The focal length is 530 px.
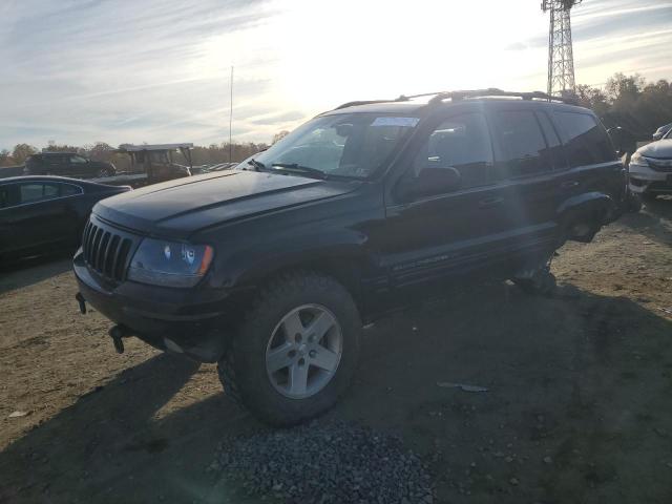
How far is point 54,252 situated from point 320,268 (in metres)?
6.66

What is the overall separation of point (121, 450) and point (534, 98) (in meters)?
4.47

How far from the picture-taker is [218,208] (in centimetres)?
319

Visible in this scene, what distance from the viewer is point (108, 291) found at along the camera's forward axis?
3225 mm

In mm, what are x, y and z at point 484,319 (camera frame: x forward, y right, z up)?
(4977, 1391, -634)

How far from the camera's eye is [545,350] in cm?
428

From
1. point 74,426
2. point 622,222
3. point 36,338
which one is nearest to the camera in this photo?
point 74,426

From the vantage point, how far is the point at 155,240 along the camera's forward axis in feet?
9.90

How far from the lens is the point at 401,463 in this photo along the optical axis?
2.88m

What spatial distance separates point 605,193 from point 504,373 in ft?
8.47

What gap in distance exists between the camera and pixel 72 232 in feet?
27.6

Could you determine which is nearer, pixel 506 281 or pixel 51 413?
pixel 51 413

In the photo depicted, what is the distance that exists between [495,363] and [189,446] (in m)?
2.31

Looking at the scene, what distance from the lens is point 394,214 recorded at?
3623mm

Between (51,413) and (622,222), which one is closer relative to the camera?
(51,413)

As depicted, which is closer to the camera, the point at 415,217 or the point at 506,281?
the point at 415,217

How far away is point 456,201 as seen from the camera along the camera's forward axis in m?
3.99

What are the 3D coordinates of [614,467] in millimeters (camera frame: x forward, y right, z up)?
(2822, 1480, -1146)

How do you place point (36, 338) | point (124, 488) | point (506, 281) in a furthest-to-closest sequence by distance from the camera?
point (506, 281)
point (36, 338)
point (124, 488)

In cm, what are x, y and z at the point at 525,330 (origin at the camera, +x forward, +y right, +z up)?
(470, 167, -69)

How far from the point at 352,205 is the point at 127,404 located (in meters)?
2.07

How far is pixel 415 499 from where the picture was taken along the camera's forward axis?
2.62 metres

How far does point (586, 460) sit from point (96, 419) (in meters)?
3.01
